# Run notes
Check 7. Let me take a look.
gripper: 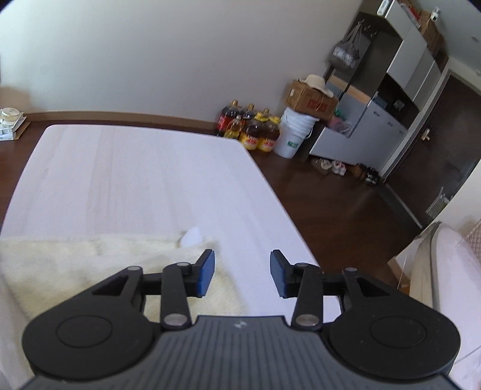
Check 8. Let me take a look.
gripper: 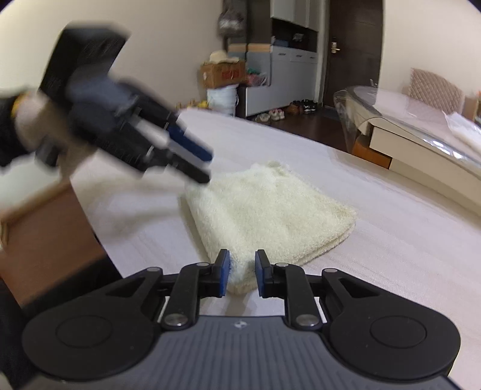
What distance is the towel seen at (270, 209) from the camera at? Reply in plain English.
I'd estimate 0.21 meters.
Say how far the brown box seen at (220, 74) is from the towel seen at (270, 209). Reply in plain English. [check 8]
approx 1.98 meters
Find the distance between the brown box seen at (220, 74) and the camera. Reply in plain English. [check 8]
1.79 meters, roughly.
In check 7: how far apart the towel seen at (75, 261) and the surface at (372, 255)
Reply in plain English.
1.77 meters or so.
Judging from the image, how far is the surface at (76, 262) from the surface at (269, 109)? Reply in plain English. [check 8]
It comes to 2.39 meters.
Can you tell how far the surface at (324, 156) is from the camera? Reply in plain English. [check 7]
Depth: 2.11 meters.
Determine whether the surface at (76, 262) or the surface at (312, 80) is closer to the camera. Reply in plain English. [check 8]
That's the surface at (76, 262).
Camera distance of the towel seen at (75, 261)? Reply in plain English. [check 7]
Estimated at 0.16 meters.
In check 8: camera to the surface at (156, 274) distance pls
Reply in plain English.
It's 0.09 meters away.
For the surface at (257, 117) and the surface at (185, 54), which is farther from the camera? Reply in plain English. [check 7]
That would be the surface at (257, 117).
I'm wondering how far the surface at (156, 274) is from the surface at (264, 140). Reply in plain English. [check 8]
0.34 meters or so.
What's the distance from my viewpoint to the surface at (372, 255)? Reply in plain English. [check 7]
Roughly 1.46 meters from the viewpoint.
